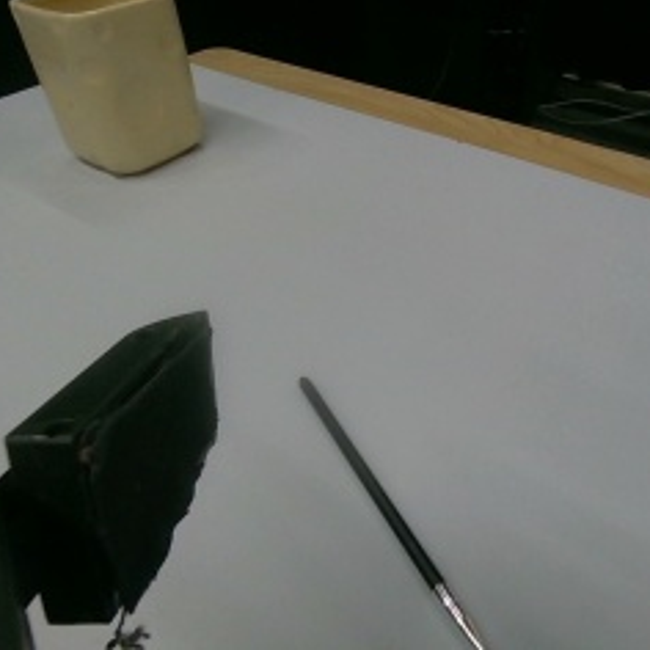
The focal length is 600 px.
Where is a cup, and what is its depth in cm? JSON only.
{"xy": [100, 34], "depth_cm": 36.4}
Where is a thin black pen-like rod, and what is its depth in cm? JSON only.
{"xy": [425, 563], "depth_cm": 21.4}
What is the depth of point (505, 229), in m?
0.373
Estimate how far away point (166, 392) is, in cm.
7.8
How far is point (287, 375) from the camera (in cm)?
28.4
